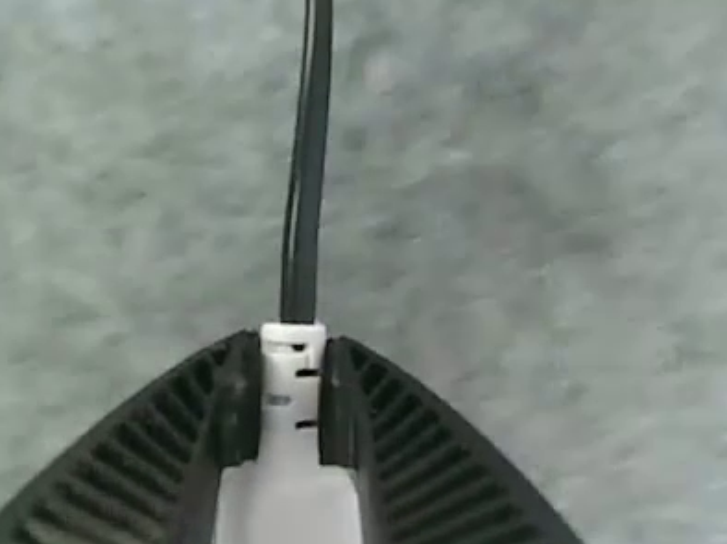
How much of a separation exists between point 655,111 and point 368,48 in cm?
5.9

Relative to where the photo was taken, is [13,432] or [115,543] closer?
[115,543]

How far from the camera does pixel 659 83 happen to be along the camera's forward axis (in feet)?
0.530

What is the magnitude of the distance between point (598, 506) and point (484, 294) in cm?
5.1

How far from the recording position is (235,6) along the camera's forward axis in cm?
13.8

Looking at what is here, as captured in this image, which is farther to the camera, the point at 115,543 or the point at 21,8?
the point at 21,8

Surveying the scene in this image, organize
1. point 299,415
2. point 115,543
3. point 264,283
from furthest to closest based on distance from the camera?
1. point 264,283
2. point 299,415
3. point 115,543

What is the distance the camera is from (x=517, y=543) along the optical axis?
3.57 inches

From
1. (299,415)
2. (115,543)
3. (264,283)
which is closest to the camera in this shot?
(115,543)

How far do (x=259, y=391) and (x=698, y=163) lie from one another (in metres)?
0.102

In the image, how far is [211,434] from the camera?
0.106m

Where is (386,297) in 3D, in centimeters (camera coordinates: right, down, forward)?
(0.4, 0.5, 15.2)

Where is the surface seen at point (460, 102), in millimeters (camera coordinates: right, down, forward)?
(18, -31, 151)

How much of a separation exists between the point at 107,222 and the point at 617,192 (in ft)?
0.313

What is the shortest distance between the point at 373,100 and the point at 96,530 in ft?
0.286

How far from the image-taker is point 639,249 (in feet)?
0.542

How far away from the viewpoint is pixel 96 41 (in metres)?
0.133

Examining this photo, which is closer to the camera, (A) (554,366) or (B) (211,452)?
(B) (211,452)

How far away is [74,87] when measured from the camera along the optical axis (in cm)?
13.3

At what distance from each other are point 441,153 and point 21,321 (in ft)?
0.255

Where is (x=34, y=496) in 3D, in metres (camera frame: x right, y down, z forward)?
(-0.036, 0.024, 0.091)

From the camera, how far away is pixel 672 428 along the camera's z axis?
0.173m

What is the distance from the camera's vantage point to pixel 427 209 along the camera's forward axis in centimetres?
15.2
